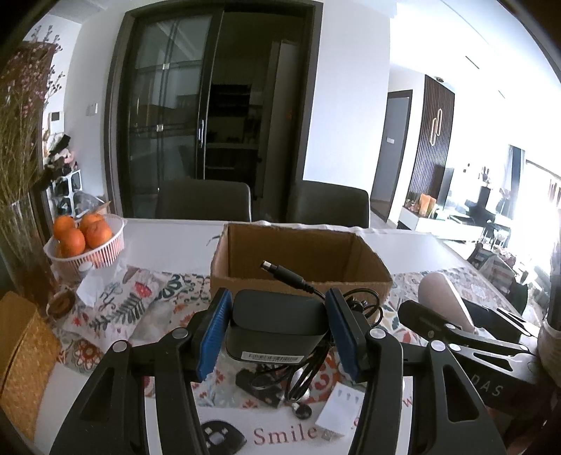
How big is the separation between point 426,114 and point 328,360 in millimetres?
3064

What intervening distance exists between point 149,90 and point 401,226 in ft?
10.405

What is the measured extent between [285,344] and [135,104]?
6.067 feet

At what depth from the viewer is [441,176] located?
239.6 cm

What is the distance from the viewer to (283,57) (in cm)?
123.1

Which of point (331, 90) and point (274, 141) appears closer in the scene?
point (331, 90)

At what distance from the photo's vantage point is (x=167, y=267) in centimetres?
45.7

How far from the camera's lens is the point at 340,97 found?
4.065 ft

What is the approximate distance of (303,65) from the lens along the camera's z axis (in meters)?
1.225

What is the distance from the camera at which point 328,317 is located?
0.330 ft

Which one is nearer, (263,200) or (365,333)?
(365,333)

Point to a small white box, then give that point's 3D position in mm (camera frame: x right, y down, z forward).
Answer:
(338,413), at (78, 227, 201)

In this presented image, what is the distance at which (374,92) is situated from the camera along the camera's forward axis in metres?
1.230

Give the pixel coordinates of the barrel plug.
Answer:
(281,271)

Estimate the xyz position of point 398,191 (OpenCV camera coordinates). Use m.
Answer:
(1.717, -0.663, 2.677)

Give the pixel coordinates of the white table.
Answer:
(168, 242)

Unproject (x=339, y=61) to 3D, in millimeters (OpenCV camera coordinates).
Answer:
(431, -1247, 1096)

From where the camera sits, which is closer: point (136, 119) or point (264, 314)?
point (264, 314)

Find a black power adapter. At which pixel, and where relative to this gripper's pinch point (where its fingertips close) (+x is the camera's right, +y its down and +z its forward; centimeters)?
(277,326), offset (0.0, 0.5, -3.8)

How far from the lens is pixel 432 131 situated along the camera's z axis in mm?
2029

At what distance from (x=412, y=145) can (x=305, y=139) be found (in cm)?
194.2
